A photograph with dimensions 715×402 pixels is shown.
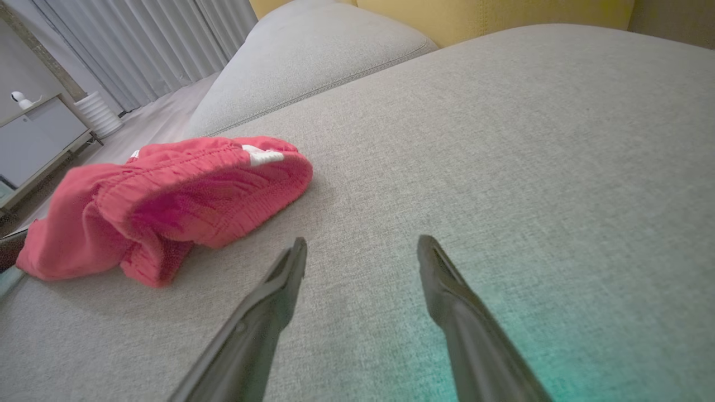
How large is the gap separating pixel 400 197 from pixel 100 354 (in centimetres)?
18.3

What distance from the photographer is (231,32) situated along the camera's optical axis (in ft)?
9.561

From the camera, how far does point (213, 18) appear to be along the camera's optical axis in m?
2.803

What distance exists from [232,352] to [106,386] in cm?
12.4

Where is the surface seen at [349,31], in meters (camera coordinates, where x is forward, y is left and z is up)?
(0.604, 0.019, 0.427)

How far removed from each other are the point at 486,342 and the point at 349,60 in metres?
0.545

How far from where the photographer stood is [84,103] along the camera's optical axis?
235.8cm

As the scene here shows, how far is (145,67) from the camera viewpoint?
9.739 feet

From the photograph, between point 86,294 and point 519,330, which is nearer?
point 519,330

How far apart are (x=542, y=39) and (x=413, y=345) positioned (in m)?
0.331

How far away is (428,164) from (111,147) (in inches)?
117.37

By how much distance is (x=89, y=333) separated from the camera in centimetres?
15.1

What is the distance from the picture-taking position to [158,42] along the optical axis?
2.844 m

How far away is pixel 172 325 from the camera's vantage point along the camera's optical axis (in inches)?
5.49

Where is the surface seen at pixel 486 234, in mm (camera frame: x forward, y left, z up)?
(126, -59, -5)

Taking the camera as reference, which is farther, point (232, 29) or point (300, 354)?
point (232, 29)

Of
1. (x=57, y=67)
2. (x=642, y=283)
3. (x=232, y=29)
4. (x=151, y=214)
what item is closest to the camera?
(x=642, y=283)

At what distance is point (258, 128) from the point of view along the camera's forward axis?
299 millimetres

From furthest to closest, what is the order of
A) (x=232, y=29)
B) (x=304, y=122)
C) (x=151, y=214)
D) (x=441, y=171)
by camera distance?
(x=232, y=29), (x=304, y=122), (x=441, y=171), (x=151, y=214)

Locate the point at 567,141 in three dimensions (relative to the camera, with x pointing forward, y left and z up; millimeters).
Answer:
(152, -118, 46)

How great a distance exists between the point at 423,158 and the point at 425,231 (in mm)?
58

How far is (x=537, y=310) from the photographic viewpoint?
0.101m

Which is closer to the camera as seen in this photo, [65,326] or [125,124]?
[65,326]
